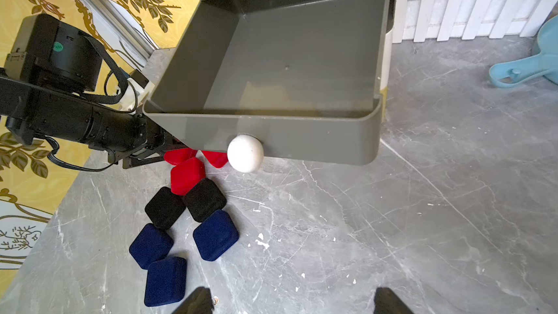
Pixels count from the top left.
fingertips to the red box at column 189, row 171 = 35.6 centimetres
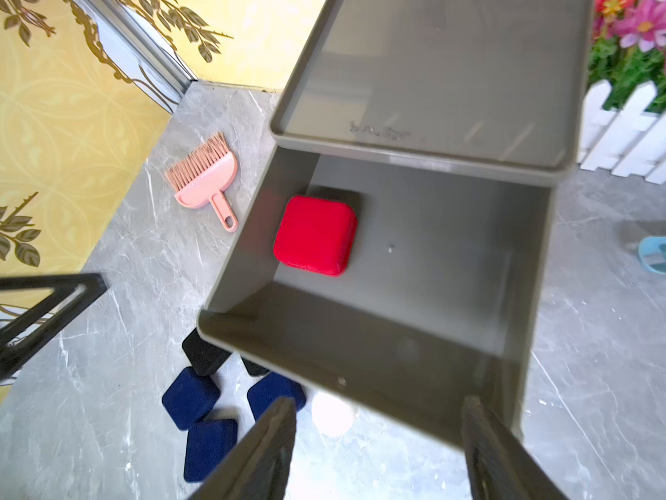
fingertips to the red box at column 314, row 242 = 14.3 centimetres
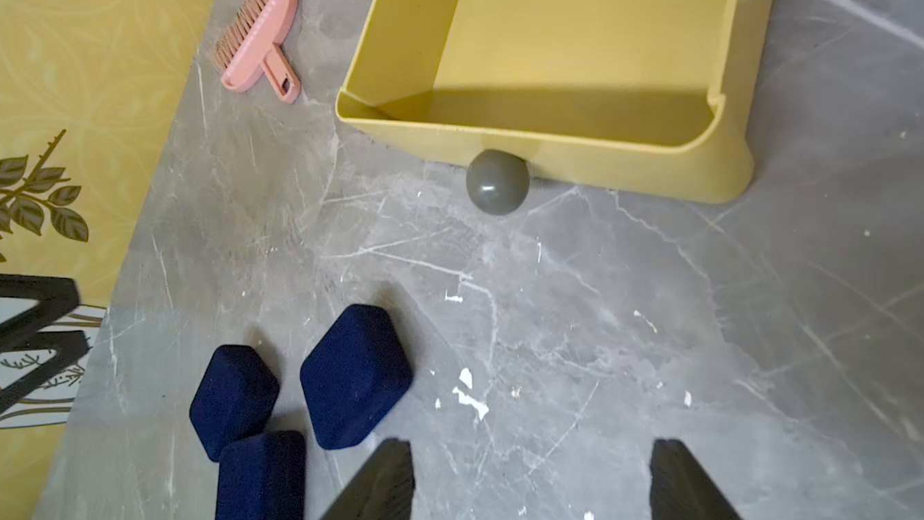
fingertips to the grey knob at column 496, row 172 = 12.5 centimetres
